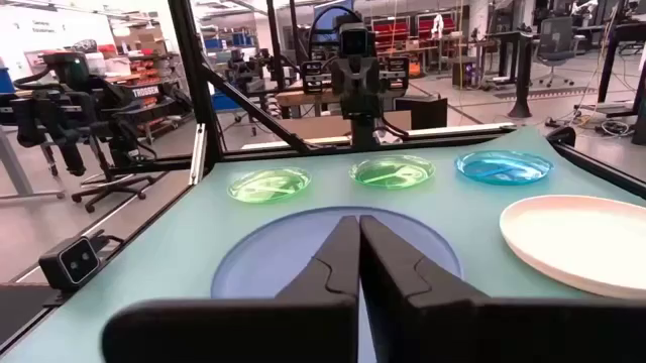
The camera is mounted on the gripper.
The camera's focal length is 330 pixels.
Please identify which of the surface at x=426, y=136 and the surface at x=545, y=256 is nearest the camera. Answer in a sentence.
The closer one is the surface at x=545, y=256.

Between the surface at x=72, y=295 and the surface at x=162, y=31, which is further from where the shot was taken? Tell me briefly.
the surface at x=162, y=31

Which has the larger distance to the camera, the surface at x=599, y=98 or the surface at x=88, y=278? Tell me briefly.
The surface at x=599, y=98, I'd say.

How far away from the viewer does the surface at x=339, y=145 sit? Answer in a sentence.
It's 79.6 centimeters away.

